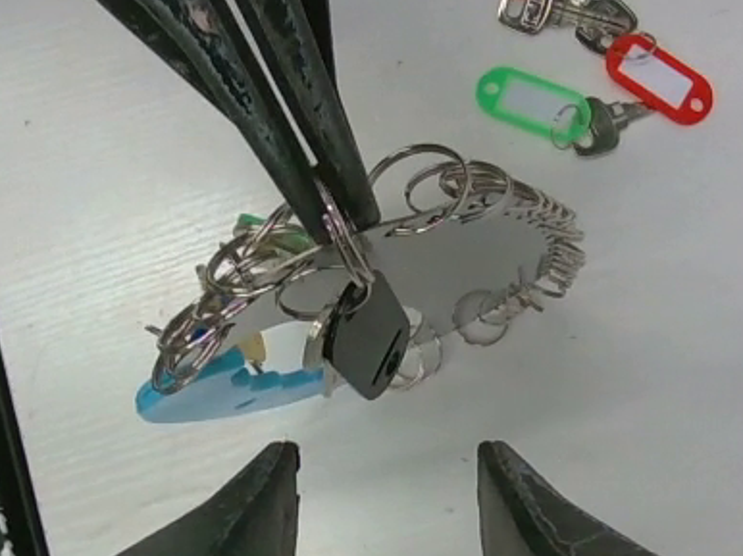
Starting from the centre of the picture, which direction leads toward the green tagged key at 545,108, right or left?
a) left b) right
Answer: b)
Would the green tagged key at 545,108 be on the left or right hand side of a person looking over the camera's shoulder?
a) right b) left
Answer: a)
